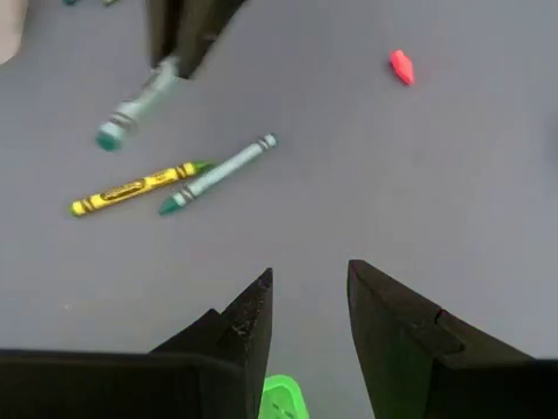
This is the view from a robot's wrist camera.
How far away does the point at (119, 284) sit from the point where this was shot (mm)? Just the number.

222

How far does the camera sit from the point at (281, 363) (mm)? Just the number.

221

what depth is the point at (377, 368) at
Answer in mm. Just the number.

82

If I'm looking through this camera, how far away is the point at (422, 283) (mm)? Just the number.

245

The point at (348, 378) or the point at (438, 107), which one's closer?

point at (348, 378)

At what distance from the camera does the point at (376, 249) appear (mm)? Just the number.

248

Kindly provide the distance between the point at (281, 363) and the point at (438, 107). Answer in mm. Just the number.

213

